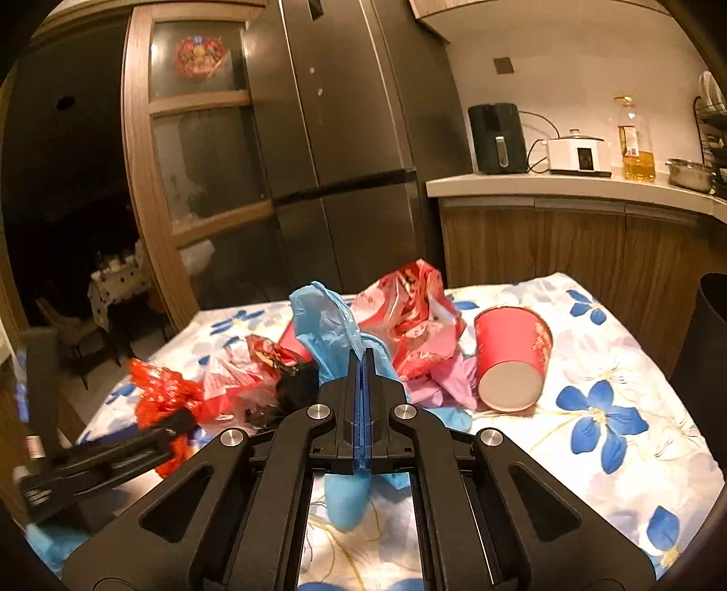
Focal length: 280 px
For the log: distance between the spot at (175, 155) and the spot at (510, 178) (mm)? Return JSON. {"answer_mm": 1247}
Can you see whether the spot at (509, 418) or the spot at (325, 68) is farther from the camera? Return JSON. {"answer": "spot at (325, 68)"}
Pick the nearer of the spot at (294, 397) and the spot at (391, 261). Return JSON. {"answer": "spot at (294, 397)"}
